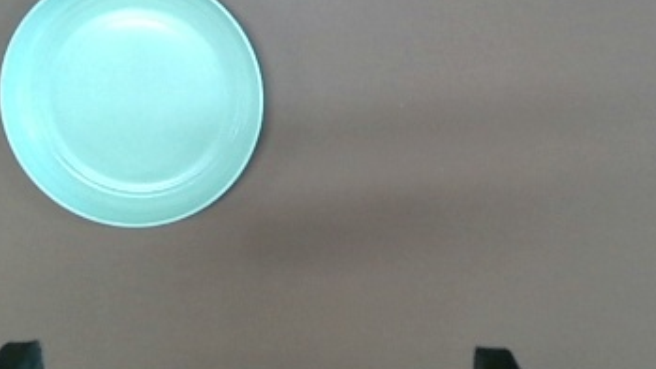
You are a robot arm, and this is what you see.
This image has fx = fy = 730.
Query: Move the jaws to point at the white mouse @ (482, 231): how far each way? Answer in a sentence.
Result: I don't see any white mouse in this image.
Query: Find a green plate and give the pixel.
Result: (132, 100)
